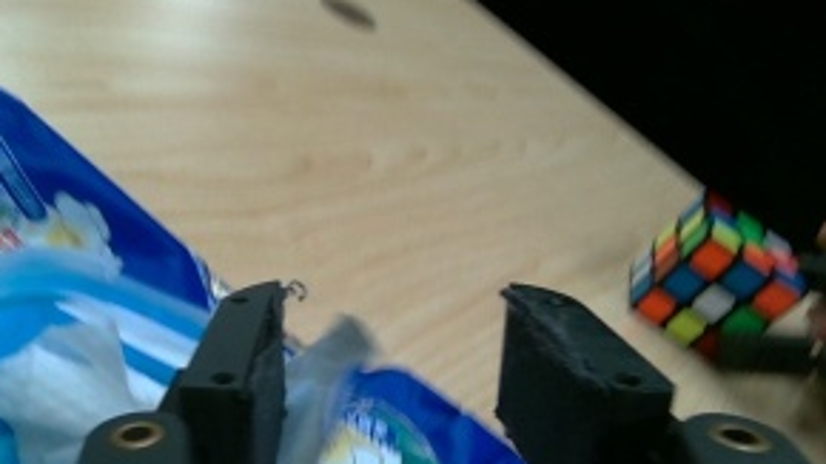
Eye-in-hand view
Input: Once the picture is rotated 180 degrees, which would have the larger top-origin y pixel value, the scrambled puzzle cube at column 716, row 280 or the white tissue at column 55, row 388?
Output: The scrambled puzzle cube.
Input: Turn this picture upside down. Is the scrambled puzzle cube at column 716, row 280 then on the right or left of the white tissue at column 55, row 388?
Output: Left.
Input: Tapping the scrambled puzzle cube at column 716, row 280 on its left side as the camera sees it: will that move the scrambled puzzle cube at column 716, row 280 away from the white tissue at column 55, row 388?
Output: Yes.
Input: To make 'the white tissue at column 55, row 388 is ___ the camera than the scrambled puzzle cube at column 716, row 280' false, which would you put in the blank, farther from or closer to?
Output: Farther from.
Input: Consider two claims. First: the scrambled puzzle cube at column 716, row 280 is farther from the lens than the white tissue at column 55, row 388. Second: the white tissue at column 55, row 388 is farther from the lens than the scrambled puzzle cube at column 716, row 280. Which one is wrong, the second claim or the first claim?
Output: The second claim.
